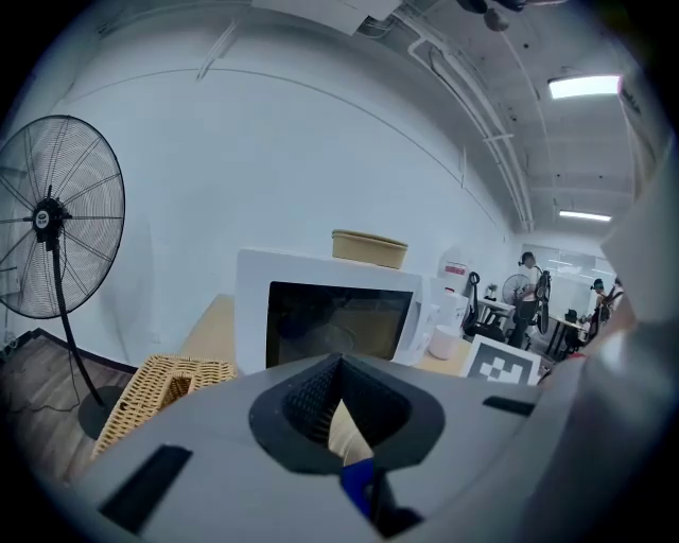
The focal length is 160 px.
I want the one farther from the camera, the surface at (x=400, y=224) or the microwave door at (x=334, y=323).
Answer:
The surface at (x=400, y=224) is farther.
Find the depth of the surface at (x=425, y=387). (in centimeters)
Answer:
Somewhere near 5.9 cm.
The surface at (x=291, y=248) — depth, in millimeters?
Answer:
921 mm, roughly.
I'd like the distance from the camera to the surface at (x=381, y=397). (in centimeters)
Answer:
6.7 cm from the camera.
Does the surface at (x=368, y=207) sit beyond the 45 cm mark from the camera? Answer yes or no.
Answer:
yes
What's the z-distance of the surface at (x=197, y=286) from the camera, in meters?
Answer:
Maybe 0.725 m.
